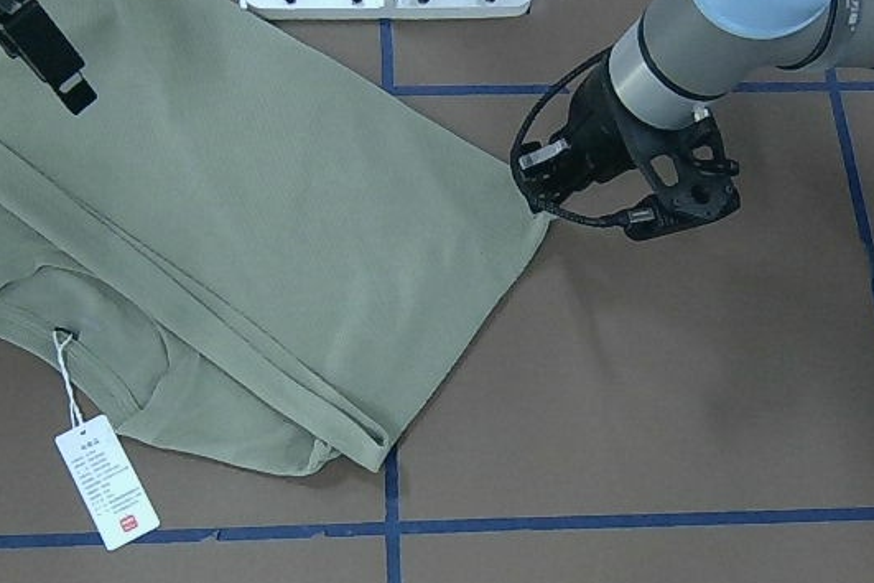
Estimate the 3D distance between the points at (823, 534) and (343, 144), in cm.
49.8
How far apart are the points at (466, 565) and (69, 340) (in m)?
0.352
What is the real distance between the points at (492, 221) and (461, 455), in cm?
19.7
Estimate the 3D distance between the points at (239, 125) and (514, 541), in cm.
42.5
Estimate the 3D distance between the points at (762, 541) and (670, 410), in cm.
12.0
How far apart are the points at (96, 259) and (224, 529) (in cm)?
24.9
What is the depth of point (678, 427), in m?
0.877
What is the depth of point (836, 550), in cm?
84.2
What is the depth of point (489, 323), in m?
0.903
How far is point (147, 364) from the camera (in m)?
0.875
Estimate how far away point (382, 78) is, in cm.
100.2
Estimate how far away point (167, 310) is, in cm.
89.6
